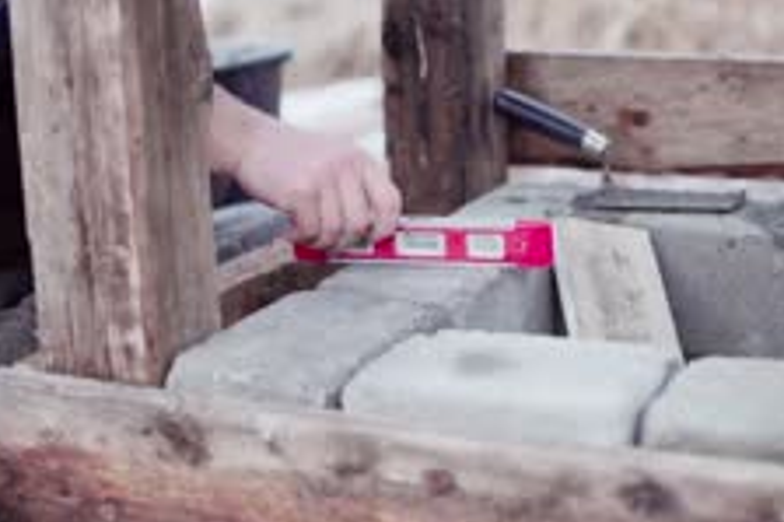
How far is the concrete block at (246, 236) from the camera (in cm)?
212.8
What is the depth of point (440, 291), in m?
1.543
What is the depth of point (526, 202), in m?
1.891
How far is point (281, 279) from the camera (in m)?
1.613
